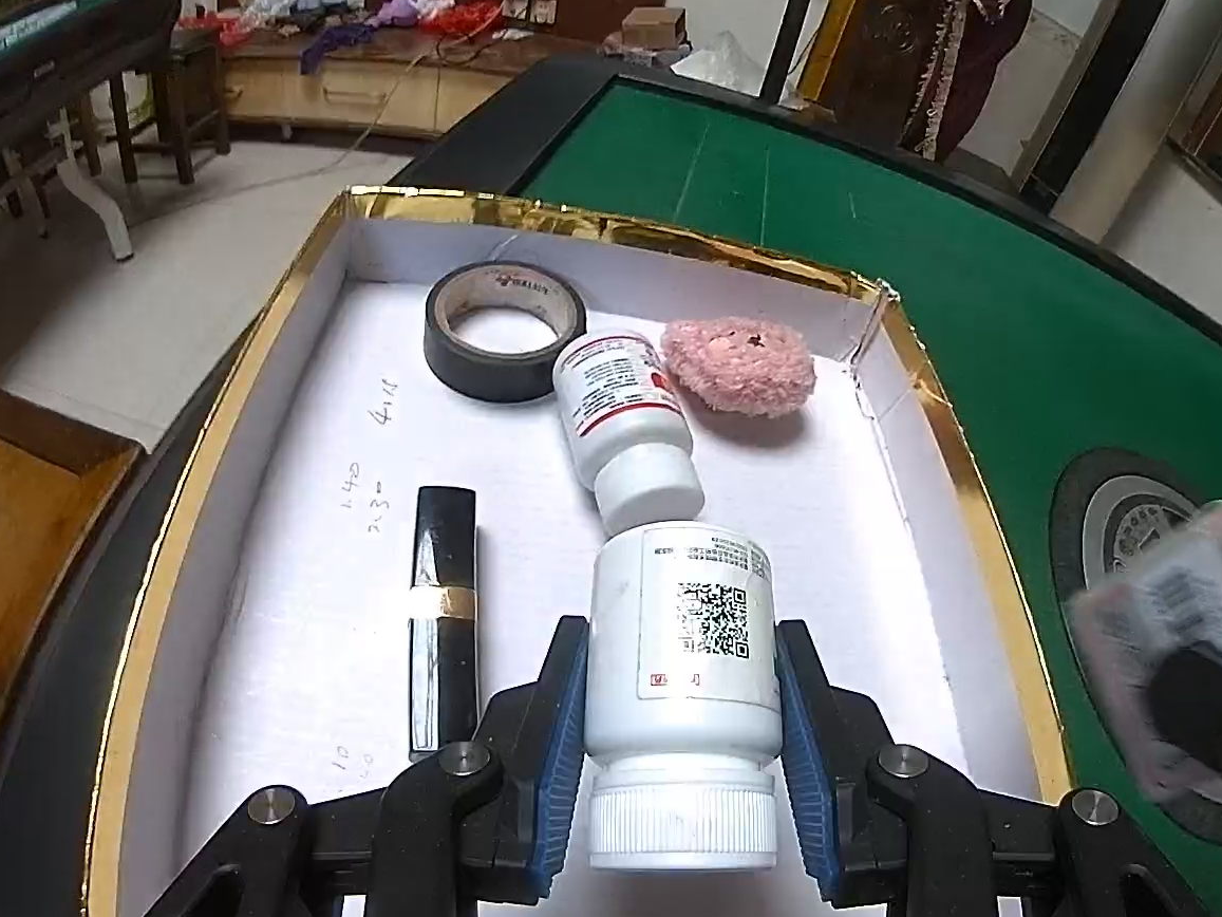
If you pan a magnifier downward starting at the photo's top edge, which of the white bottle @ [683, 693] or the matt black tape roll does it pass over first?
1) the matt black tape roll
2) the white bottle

1)

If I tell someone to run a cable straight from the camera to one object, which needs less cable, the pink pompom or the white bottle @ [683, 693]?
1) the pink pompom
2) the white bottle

2)

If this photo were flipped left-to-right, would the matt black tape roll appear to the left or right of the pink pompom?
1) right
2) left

1)

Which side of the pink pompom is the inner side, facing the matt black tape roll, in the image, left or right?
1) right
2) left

2)

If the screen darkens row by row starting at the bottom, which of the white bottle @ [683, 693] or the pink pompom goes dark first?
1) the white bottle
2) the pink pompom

1)

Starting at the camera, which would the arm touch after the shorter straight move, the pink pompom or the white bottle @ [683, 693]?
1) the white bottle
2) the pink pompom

1)

